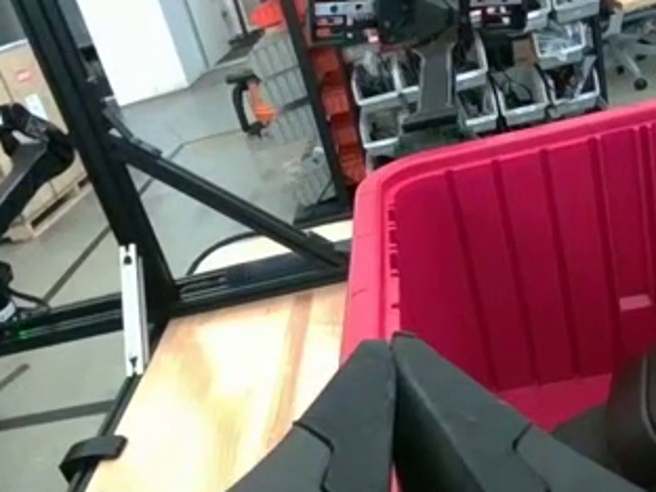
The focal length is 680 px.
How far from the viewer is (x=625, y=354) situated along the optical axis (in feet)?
1.69

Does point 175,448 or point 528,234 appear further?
point 175,448

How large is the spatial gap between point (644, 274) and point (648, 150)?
9.2 cm

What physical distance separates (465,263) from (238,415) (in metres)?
0.27

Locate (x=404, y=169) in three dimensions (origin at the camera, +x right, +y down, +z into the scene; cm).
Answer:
(5.2, -5.2, 46.6)

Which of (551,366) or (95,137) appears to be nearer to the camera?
(551,366)

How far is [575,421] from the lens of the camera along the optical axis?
444mm

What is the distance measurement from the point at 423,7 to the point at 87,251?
3151mm

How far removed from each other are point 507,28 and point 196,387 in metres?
0.45

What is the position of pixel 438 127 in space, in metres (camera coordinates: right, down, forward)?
(0.115, -0.124, 0.717)

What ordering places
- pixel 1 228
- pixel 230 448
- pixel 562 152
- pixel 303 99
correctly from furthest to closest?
pixel 303 99, pixel 1 228, pixel 230 448, pixel 562 152

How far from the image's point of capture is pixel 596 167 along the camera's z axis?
0.46 metres

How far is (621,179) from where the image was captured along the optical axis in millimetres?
458

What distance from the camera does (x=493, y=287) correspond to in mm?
500

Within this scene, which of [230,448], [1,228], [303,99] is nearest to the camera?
[230,448]

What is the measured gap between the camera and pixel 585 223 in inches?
18.66

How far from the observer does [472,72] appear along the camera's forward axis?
2.28 metres

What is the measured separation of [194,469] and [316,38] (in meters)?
0.37

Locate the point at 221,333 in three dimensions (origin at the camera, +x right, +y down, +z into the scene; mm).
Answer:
(-122, 100, 779)

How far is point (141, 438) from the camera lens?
635 millimetres

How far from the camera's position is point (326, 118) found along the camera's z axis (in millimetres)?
2808

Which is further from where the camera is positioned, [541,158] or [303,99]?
[303,99]

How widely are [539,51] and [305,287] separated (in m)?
1.74
